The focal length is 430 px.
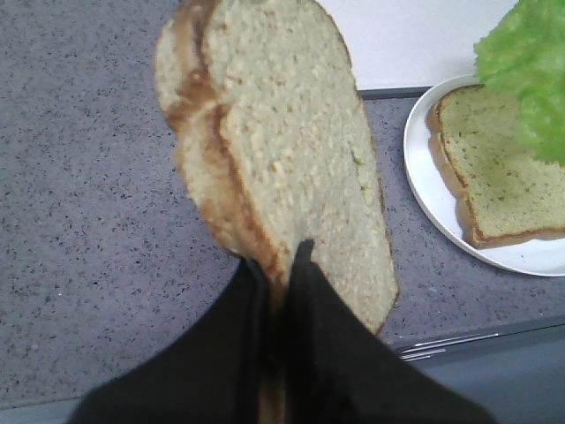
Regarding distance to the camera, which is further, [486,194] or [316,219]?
[486,194]

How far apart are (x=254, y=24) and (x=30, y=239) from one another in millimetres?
248

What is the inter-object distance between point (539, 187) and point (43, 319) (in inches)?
14.05

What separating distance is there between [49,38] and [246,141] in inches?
13.73

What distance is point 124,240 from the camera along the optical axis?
29.8cm

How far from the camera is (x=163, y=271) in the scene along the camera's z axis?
0.292 metres

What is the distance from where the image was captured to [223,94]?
0.106 meters

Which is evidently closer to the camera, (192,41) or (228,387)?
(228,387)

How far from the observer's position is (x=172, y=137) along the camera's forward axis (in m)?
0.342

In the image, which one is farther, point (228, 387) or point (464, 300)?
point (464, 300)

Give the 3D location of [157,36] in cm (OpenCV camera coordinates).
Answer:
(-11.3, -13.9, 39.0)

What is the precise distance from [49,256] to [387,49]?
1.080 feet

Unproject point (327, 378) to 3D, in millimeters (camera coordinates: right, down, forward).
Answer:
(7, 29, 68)

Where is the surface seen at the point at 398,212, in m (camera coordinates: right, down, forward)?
(0.088, 0.015, 0.333)

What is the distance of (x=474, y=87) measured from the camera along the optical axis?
0.369m

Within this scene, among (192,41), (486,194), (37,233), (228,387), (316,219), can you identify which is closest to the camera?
(228,387)

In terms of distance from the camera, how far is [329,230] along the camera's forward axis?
14.0 cm

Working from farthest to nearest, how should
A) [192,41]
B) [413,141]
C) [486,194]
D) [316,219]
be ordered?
[413,141]
[486,194]
[316,219]
[192,41]

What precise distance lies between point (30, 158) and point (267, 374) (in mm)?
287

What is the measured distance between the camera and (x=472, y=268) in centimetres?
31.7

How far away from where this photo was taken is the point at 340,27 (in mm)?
414

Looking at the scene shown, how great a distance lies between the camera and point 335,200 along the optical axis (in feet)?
0.478

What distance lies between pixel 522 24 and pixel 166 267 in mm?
274
